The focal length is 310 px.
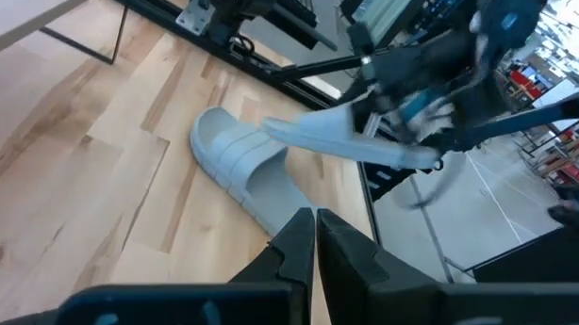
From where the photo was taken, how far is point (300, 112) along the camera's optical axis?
700 mm

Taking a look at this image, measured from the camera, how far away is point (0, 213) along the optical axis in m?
0.264

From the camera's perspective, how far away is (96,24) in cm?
49.5

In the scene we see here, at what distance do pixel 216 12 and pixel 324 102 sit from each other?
1.083 feet

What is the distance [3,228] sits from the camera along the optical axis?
10.15 inches

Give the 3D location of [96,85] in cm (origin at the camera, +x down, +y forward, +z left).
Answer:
(-10.6, 41.5, 26.5)

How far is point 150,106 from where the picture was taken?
17.49 inches

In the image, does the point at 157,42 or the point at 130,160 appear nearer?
the point at 130,160

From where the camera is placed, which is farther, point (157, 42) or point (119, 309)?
point (157, 42)

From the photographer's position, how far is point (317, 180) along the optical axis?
559mm

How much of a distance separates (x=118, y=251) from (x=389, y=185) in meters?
0.715

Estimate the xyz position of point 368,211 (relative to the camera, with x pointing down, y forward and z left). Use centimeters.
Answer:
(9.5, 58.7, -15.1)

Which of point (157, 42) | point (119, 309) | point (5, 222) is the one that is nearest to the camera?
point (119, 309)

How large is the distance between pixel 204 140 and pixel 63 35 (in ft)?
0.845

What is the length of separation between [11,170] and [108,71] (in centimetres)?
20.9

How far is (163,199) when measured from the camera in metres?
0.360

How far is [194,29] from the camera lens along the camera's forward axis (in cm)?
61.9

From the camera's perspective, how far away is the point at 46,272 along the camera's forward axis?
25.4cm

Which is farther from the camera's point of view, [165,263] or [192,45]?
[192,45]

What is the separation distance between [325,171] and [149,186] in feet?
1.089

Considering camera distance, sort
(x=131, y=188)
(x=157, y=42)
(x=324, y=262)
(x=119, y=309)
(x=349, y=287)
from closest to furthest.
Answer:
(x=119, y=309)
(x=349, y=287)
(x=324, y=262)
(x=131, y=188)
(x=157, y=42)

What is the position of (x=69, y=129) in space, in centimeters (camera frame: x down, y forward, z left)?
(-3.8, 35.0, 25.6)

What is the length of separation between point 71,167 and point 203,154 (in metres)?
0.152
